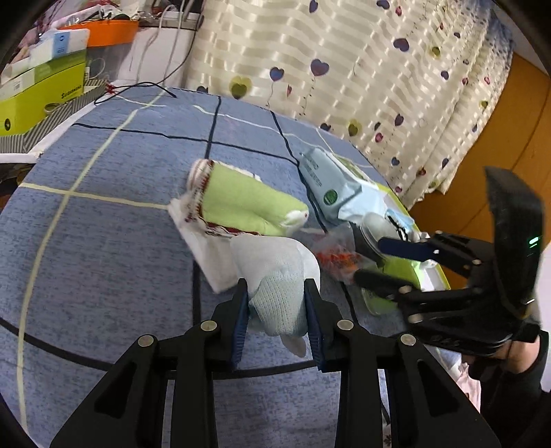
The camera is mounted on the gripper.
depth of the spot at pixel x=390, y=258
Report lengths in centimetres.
21.7 cm from the camera.
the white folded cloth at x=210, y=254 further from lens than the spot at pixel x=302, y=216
no
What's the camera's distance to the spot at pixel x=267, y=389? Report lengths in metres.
0.128 m, roughly.
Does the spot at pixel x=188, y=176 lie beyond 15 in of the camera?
no
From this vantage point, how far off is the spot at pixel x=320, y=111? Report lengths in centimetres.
Somewhere near 66.7 cm.
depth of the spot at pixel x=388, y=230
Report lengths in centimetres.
25.3 cm.
